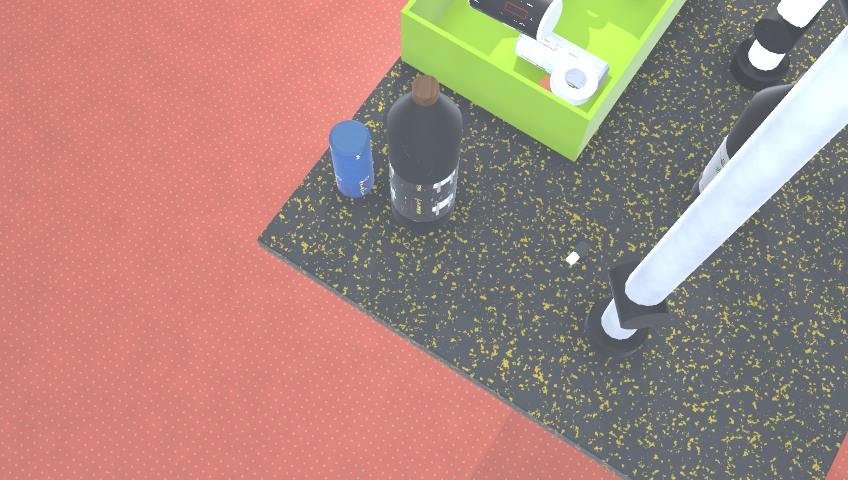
From where this photo was taken, how far away is the bottle at <424, 156>? I need it in feet. Roughly is fine. Number only. 3
What is the distance between the bottle at <424, 156> and the plug at <578, 252>, measured point to point? I need it in feet. Roughly is fine. Number only. 1
How far back from the lens is the can at <352, 158>? I need it in feet. Roughly is fine. Number only. 4
